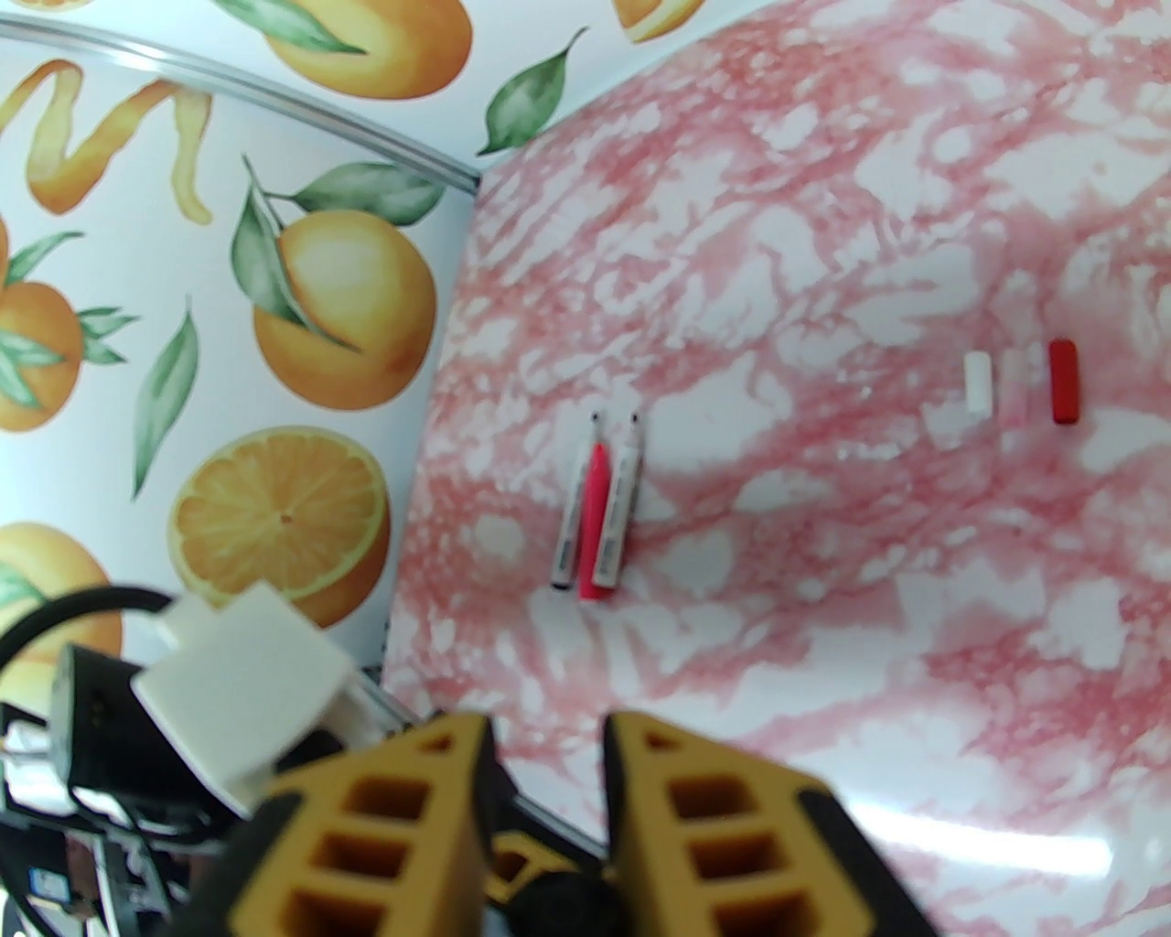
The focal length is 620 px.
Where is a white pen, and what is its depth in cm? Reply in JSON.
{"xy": [571, 522], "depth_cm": 46.1}
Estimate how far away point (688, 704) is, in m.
0.346
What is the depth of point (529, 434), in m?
0.554
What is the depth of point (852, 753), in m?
0.253
